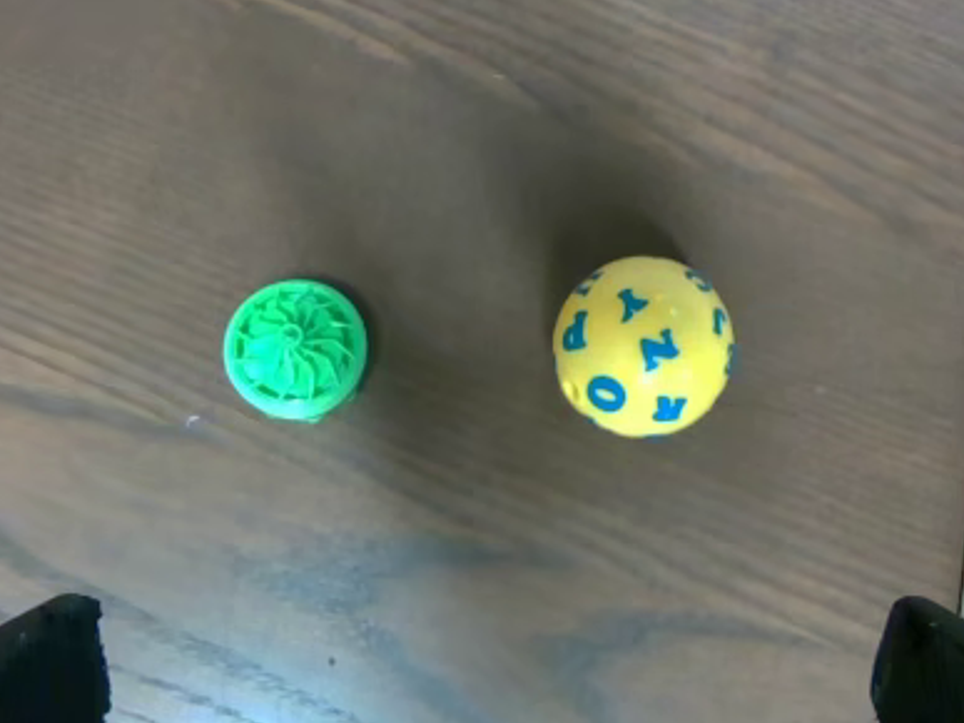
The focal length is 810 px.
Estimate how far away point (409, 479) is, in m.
0.312
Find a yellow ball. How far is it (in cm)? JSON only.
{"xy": [641, 342], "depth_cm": 26.7}
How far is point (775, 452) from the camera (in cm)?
32.9
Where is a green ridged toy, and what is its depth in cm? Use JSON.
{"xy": [300, 332], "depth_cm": 29.3}
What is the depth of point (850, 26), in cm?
38.3
